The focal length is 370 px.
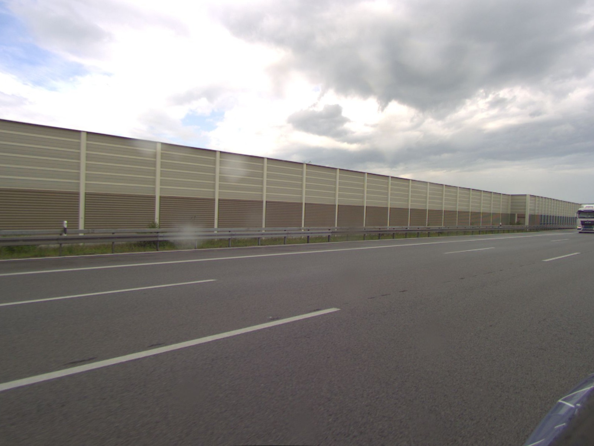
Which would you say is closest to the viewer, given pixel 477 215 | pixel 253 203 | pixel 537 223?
pixel 253 203

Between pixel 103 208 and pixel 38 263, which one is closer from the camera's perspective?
pixel 38 263

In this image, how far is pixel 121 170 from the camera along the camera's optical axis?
19.7 m

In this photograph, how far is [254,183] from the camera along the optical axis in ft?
85.2

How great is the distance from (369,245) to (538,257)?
25.1 feet

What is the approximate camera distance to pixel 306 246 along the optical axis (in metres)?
19.6

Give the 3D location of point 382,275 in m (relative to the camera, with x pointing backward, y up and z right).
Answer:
(-9.71, -1.32, 2.20)

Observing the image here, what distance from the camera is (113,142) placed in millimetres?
19351

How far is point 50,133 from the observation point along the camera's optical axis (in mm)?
17295

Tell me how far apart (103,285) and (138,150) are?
47.1ft

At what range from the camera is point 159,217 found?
21110mm

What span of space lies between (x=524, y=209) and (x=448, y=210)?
77.0 ft

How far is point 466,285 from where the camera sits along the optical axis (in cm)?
855

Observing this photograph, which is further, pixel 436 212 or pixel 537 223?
pixel 537 223

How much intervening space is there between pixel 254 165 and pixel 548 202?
6266 cm

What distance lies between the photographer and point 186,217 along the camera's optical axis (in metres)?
22.3

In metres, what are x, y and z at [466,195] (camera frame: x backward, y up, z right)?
(-50.08, 3.53, 22.25)

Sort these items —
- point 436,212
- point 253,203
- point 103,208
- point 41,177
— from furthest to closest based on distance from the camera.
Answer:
point 436,212
point 253,203
point 103,208
point 41,177

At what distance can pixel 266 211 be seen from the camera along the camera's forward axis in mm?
26663

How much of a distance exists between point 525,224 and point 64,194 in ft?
186

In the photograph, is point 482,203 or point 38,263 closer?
point 38,263

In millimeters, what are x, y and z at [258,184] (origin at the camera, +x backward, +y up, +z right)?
(-26173, 2637, -2798)

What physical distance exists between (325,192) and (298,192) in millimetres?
3171
